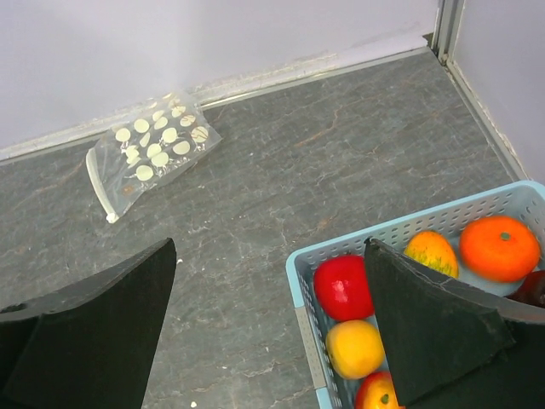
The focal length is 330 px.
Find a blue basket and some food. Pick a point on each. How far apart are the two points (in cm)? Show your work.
Blue basket: pixel (519, 199), depth ≈ 37.8 cm
Food: pixel (500, 250), depth ≈ 35.8 cm
Difference across the image ≈ 6.7 cm
Depth difference = 37.8 − 35.8 = 2.0 cm
Straight-line distance = √(difference across the image² + depth difference²) = √(6.7² + 2.0²) = 7.0 cm
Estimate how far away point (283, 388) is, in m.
0.391
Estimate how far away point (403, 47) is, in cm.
66.1
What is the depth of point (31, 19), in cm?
58.7
